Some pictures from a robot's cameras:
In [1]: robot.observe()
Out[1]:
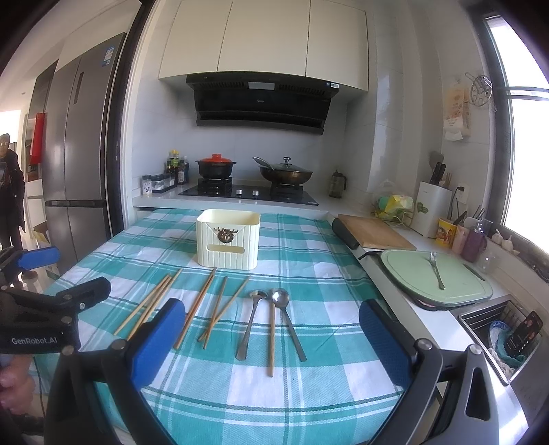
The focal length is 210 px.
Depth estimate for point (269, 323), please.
It's 14.7 in away.
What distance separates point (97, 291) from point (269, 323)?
Best guess: 12.4 in.
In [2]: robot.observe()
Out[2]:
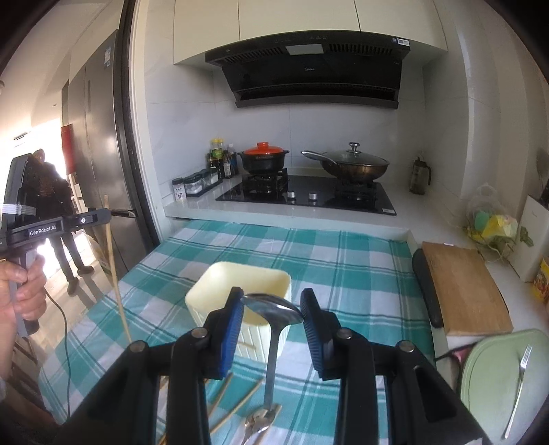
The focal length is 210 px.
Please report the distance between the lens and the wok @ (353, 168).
Estimated at 28.9 in.
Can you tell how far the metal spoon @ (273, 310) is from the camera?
I'd estimate 4.2 in.
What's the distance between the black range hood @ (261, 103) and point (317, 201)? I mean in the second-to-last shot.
28.9 in
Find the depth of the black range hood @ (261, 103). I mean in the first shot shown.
About 45.2 in from the camera.
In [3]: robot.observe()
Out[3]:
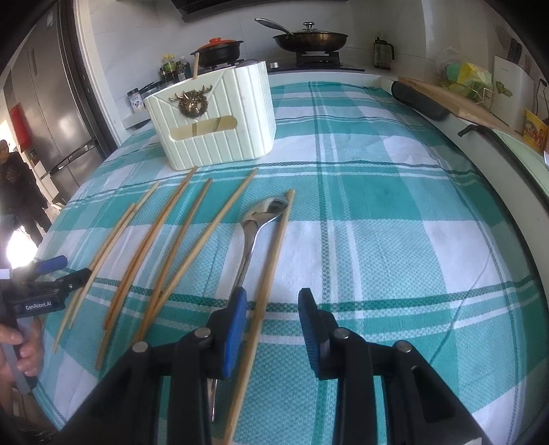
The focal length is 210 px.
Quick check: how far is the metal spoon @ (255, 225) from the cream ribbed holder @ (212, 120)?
Just about 5.9 in.
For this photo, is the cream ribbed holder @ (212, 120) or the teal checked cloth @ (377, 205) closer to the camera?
That would be the teal checked cloth.
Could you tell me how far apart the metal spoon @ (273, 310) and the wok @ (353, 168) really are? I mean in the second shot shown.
Approximately 30.0 in.
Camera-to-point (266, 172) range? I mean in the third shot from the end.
Approximately 45.2 in.
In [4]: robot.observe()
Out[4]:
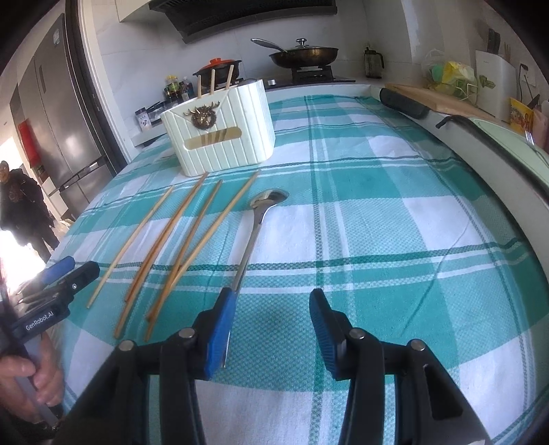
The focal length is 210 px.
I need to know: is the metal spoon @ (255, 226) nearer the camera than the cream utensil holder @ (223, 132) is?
yes
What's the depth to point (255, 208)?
The depth is 8.9 in.
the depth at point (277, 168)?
Close to 11.3 in.
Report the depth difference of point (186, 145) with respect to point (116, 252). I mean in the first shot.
by 33.3 in
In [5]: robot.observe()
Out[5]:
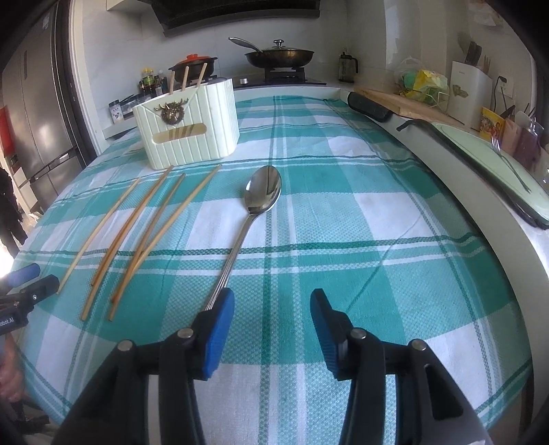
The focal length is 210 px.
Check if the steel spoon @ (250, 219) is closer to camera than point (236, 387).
no
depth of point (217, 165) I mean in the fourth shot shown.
12.4 in from the camera.
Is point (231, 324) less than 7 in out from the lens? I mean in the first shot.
no
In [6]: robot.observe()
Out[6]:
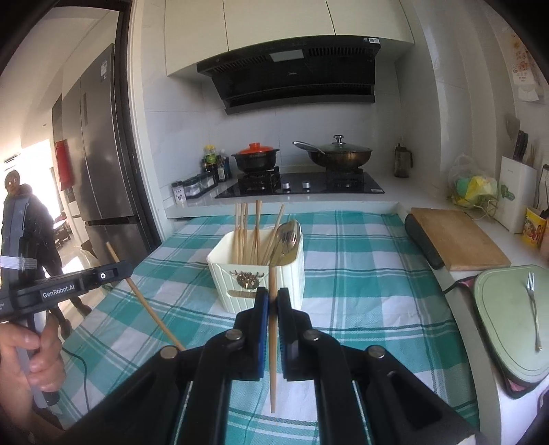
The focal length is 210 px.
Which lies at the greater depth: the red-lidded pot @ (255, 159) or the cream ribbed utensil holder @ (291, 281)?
The red-lidded pot lies farther out.
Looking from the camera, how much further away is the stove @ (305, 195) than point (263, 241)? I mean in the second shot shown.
Roughly 7.4 in.
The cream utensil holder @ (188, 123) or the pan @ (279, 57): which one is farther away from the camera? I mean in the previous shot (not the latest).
Farther: the pan
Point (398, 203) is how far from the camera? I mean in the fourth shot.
That's 7.5 in.
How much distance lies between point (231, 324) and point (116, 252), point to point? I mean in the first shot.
Just about 18.1 in.
